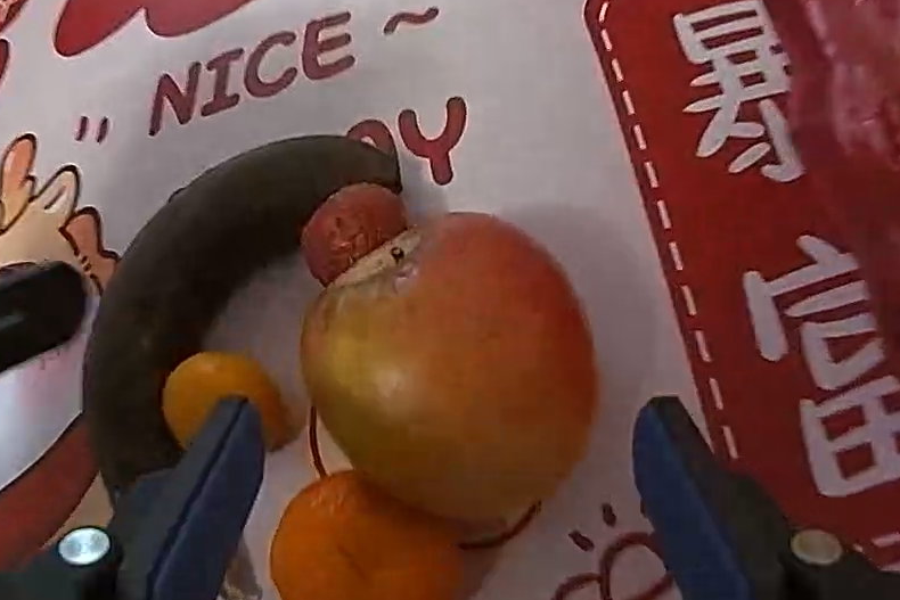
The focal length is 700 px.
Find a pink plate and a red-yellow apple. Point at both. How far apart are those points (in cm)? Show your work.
Pink plate: at (873, 34), depth: about 14.9 cm
Red-yellow apple: at (448, 363), depth: about 12.8 cm
Offset in the image plane: about 13.1 cm
Depth offset = 14.9 - 12.8 = 2.1 cm
Total distance = sqrt(offset in the image plane^2 + depth offset^2) = sqrt(13.1^2 + 2.1^2) = 13.3 cm
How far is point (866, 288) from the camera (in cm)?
16.6
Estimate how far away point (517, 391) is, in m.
0.130
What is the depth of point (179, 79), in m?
0.273
